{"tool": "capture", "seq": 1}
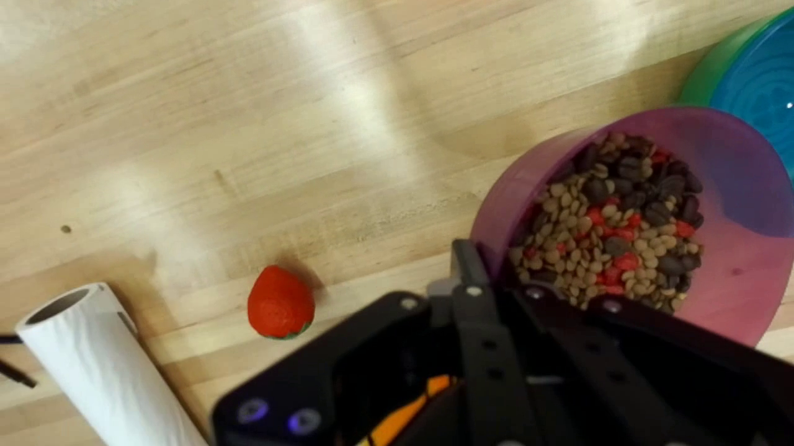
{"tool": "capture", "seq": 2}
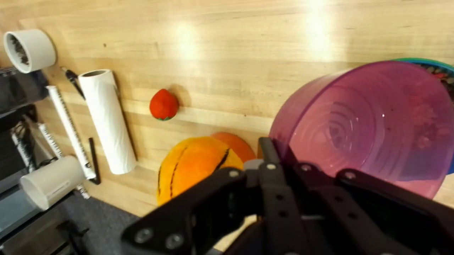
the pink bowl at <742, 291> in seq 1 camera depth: 17.8cm
